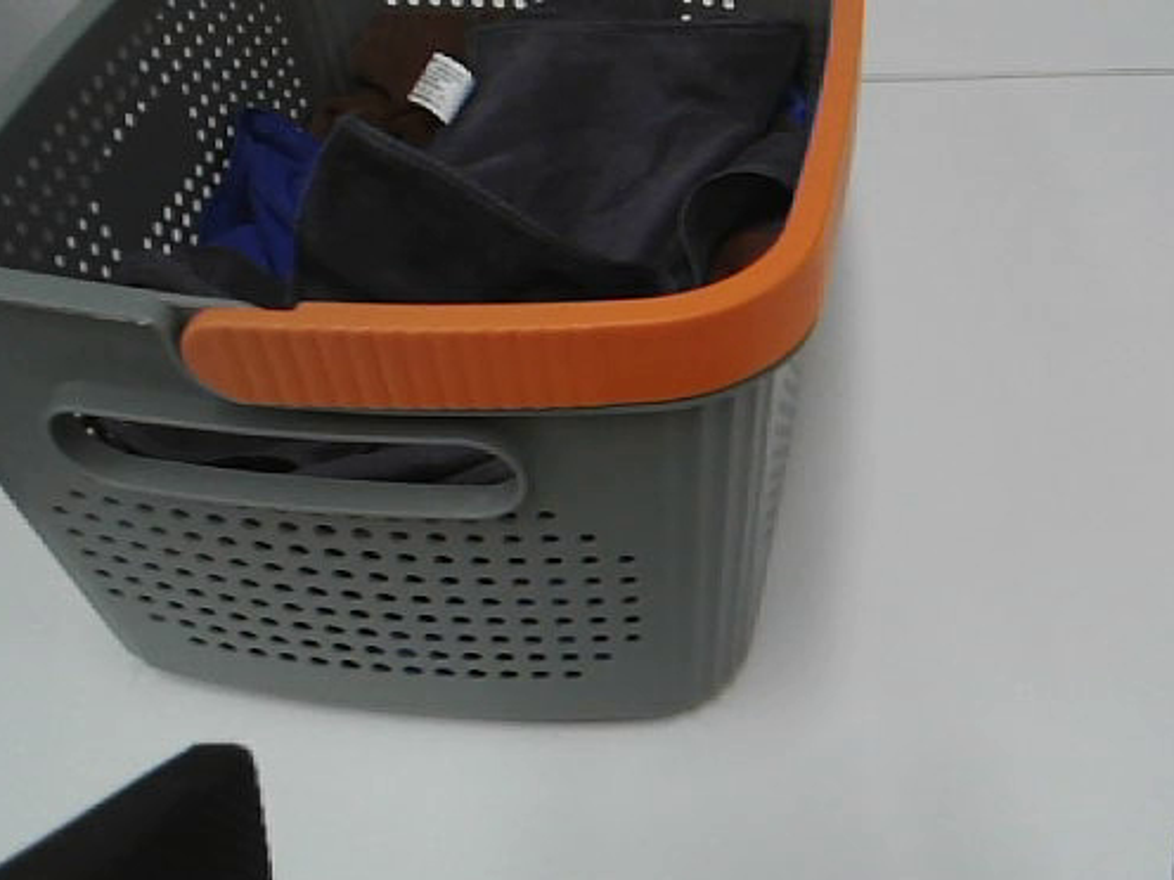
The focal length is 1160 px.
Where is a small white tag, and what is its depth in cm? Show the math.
Position in the image: (441, 88)
Opposite edges: (427, 111), (458, 63)
Apparent size = √((458 - 427)² + (111 - 63)²) = 57 px
Real size ≈ 2.6 cm
Distance from the camera = focal length × real size / apparent size = 1160 × 2.6 / 57 = 52.9 cm
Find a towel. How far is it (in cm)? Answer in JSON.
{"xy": [566, 166], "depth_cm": 51.5}
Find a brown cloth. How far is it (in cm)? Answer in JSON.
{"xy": [386, 57], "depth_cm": 56.0}
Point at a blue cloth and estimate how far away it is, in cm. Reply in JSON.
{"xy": [263, 178], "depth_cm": 49.7}
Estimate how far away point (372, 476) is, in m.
0.34
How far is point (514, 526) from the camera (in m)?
0.31
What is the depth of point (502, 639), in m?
0.36
